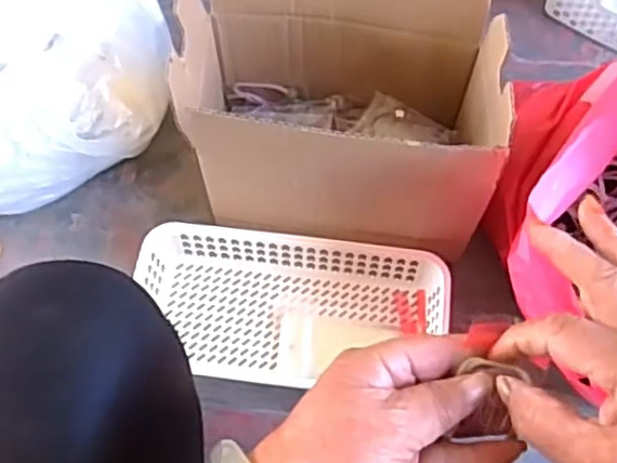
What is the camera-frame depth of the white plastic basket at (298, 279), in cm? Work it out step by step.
Edge pixels: (134, 279), (450, 317)
Actual size across the view ≈ 27.8 cm
Size in the image = √((450 − 134)² + (317 − 279)²) = 318 px
Focal length ≈ 740 px
Distance from the camera = focal length × actual size ÷ size in the image = 740 × 27.8 ÷ 318 = 64.7 cm
